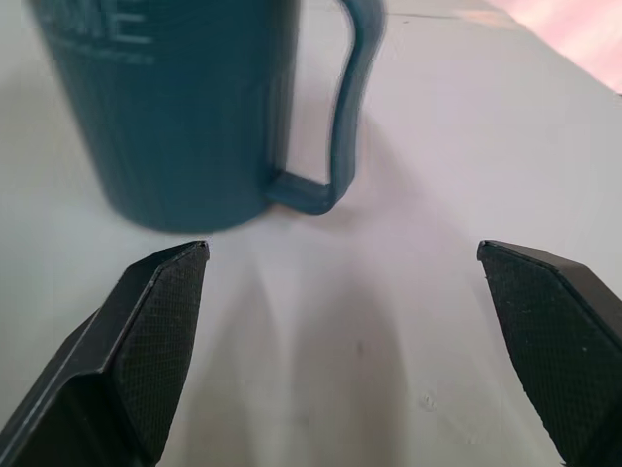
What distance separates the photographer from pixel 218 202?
13.3cm

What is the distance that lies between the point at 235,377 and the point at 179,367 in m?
0.035

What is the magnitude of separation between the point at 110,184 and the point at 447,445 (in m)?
0.129

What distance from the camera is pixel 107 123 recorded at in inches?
4.29

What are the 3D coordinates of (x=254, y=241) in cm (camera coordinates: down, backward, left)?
(0.3, -14.3, 2.0)

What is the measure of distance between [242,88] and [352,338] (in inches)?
3.14

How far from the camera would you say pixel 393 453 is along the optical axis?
0.099m

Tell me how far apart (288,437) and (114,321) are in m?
0.059

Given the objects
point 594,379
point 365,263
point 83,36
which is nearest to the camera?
point 594,379

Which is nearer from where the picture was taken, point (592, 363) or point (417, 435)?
point (592, 363)

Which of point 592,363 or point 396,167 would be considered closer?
point 592,363

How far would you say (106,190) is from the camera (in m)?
0.139

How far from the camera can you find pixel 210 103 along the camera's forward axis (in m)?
0.106

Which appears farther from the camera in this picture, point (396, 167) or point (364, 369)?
point (396, 167)

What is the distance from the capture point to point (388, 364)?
0.115 metres

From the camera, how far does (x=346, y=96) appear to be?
117 mm

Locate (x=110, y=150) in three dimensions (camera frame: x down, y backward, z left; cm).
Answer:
(-2.5, -11.7, 6.0)

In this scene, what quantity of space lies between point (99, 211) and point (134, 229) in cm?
1.7

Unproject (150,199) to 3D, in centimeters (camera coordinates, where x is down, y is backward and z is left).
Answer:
(-1.1, -12.8, 5.3)

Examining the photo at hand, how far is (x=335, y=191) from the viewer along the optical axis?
131 millimetres

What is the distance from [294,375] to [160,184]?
71 mm

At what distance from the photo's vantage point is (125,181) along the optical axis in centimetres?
12.5

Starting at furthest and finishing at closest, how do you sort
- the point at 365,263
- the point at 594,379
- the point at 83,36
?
1. the point at 365,263
2. the point at 83,36
3. the point at 594,379
